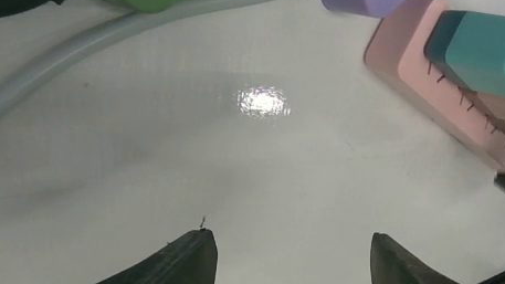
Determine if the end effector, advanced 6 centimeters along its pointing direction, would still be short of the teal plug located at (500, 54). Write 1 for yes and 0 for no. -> 1
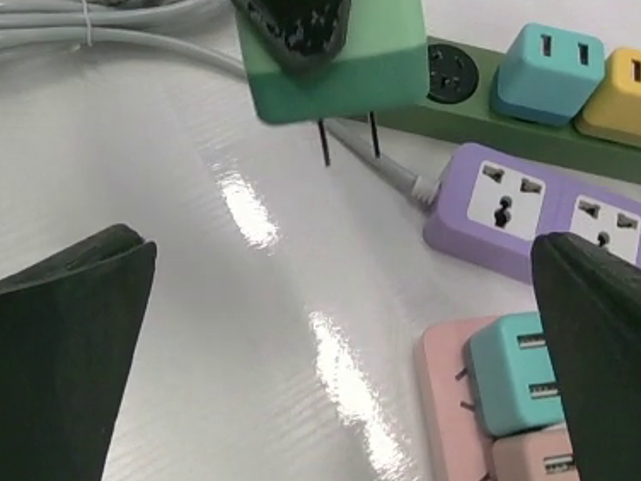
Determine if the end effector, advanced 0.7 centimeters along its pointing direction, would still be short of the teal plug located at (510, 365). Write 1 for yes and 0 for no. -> 1
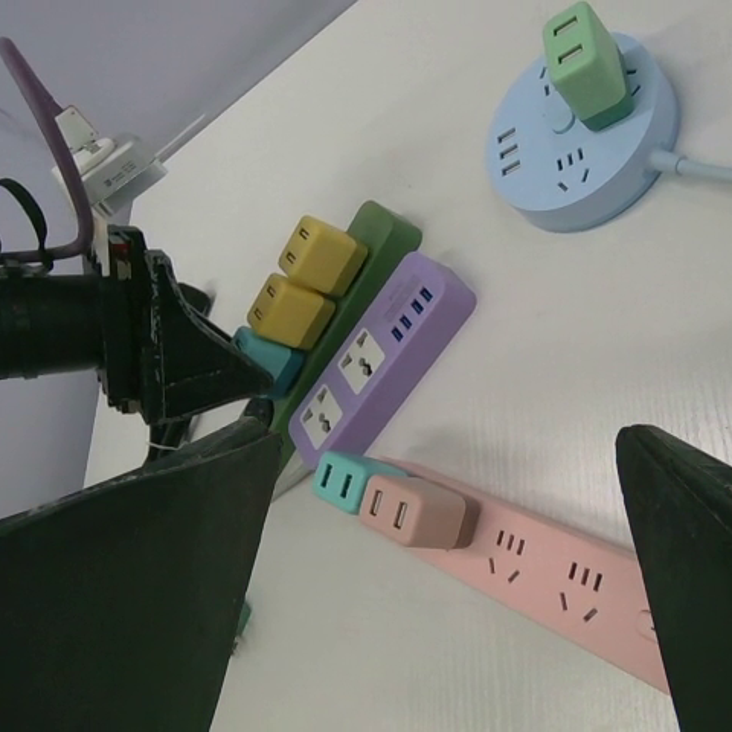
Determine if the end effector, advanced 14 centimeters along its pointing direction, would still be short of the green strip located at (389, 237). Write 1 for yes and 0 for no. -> 1
